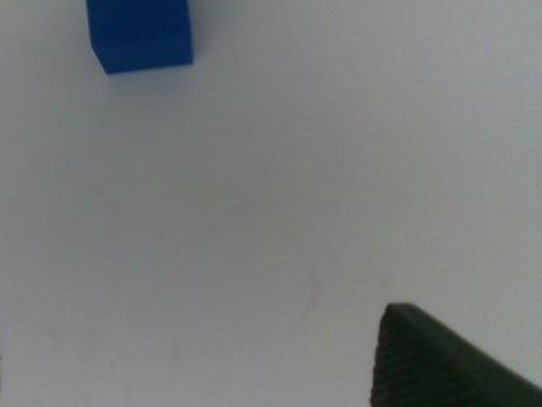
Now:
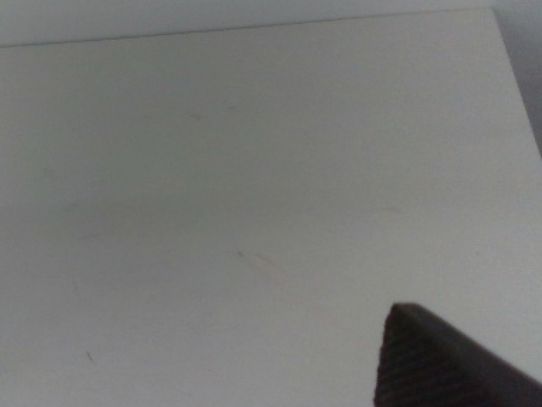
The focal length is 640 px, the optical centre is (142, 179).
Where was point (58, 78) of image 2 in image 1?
out of view
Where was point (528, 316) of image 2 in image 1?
[493, 58]
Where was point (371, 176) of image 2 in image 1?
out of view
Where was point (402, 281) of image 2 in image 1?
[344, 26]
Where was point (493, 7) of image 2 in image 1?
out of view
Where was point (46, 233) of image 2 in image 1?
out of view
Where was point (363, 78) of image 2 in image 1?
out of view
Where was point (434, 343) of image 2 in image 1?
on the gripper
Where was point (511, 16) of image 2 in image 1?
out of view
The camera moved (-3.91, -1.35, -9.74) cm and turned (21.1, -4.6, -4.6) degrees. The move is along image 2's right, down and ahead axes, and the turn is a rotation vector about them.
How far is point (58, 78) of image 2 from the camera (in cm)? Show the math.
Same point in image 1: out of view, so can't triangulate
Depth by eye ≈ 57.4 cm
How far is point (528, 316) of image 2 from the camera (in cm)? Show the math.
Same point in image 1: (493, 58)
Lens distortion: small
Without the rotation = (493, 58) rotated by (-21.1, 4.6, 4.6) degrees = (566, 329)
Parallax in x = 566 - 528 = 38 px
Pixels from centre = 566 - 142 = 424 px
Depth = (focal length · move right - pixels from centre · move ahead) / parallax = (640 · (-3.91) - 424 · (-9.74)) / 38 = (-2502.4 - (-4129.76)) / 38 = 1627.36 / 38 = 42.8 cm
